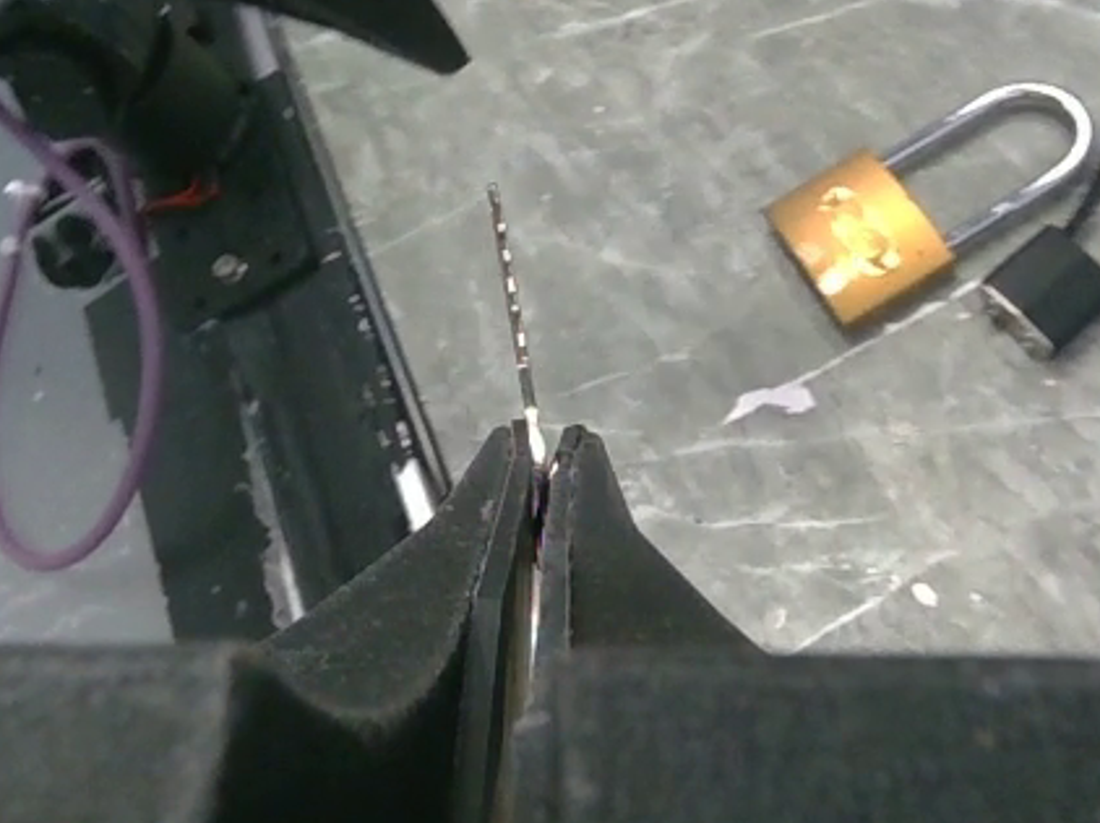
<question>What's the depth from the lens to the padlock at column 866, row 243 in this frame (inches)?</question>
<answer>Close to 15.7 inches.</answer>
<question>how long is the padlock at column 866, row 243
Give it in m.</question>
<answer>About 0.117 metres, I think.</answer>
